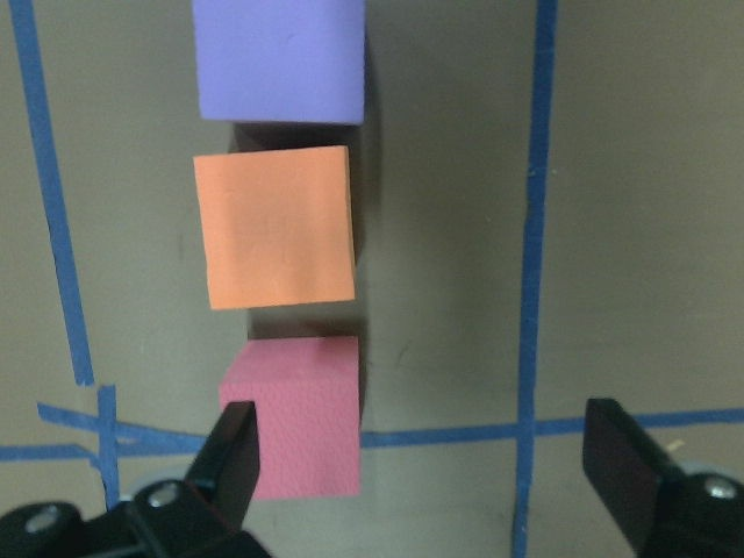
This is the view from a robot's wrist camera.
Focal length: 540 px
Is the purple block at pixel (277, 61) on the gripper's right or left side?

Compared with the jaws, the purple block at pixel (277, 61) is off to the left.

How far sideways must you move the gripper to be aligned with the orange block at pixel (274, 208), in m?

The side offset from the fingertips to the orange block at pixel (274, 208) works out to 0.055 meters to the left.

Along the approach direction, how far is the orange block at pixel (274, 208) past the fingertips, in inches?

The axial distance from the jaws to the orange block at pixel (274, 208) is 2.5 inches.

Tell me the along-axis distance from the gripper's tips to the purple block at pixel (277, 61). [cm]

To be level with the purple block at pixel (277, 61), the gripper must still advance 5.8 centimeters.

